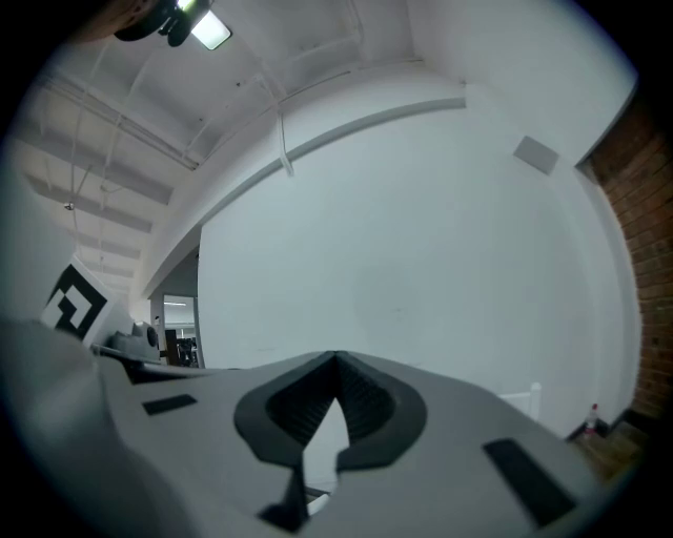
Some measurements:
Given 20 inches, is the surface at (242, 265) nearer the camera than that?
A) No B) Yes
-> A
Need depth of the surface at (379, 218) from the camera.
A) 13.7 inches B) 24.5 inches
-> B
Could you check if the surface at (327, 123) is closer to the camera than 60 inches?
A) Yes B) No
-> A
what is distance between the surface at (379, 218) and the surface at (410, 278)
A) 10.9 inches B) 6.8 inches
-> A
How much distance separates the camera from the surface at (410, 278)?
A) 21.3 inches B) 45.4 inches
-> A
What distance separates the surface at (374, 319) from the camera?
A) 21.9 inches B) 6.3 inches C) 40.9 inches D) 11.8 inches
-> A
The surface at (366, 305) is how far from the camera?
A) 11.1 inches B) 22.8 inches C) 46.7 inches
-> B
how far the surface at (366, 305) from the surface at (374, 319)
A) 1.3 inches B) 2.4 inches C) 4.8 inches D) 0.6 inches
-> B
